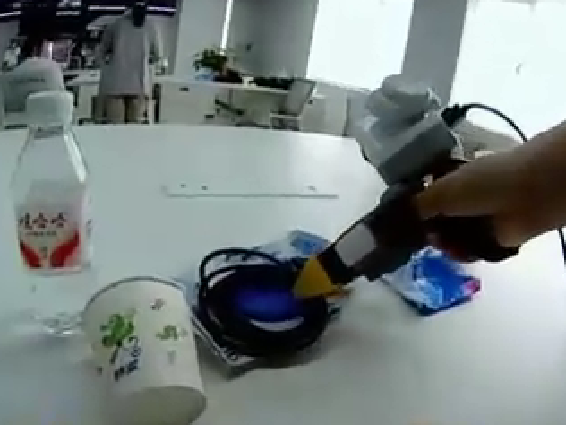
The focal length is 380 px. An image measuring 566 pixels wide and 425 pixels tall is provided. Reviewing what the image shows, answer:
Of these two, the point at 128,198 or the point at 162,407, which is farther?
the point at 128,198

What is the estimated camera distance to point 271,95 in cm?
368.8

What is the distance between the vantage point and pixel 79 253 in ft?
0.738

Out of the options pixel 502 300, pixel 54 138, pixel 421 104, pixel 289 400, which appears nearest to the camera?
pixel 54 138

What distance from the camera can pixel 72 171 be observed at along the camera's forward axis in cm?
21.1

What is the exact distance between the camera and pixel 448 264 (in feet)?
1.475

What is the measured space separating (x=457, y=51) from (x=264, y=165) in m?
2.801

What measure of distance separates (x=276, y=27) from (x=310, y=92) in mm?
2952

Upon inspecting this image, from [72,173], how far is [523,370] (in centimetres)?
42.4

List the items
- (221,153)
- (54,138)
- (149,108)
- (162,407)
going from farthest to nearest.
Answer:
(149,108)
(221,153)
(54,138)
(162,407)

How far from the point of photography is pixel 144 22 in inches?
95.57

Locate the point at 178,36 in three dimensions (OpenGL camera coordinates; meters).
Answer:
(-1.567, 2.820, -5.355)

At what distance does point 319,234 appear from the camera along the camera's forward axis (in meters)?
0.502

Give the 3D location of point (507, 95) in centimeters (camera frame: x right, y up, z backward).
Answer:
(168.1, 93.1, -238.8)

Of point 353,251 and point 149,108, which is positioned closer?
point 353,251

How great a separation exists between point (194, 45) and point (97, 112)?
3.415 m

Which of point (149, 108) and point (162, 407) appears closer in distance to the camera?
point (162, 407)

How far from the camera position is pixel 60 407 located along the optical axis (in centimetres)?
18.4

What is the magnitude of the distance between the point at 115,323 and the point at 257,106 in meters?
3.758

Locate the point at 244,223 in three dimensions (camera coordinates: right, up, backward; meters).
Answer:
(-0.050, -0.014, -0.490)

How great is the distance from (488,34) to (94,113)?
3.196 meters

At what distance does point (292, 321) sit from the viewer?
0.309m

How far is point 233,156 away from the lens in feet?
2.655
